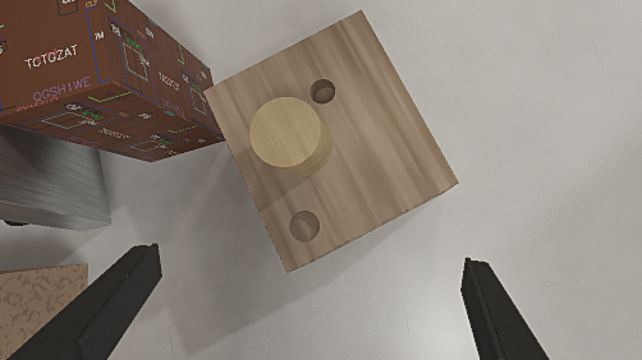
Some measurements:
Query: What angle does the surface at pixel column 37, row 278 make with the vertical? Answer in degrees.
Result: 0°
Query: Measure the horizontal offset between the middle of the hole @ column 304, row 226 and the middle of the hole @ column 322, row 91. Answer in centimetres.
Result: 7.1 centimetres
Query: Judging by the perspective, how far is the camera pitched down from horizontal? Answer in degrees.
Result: 79°
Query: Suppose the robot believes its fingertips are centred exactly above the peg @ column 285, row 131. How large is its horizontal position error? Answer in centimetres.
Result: 5.8 centimetres
